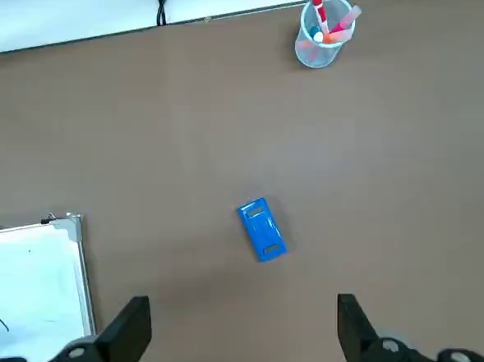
Q: Along the gripper's forward direction, how far do the fingertips have left to the blue eraser at (256, 217)? (Unit: mm) Roughly is fine.
A: 406
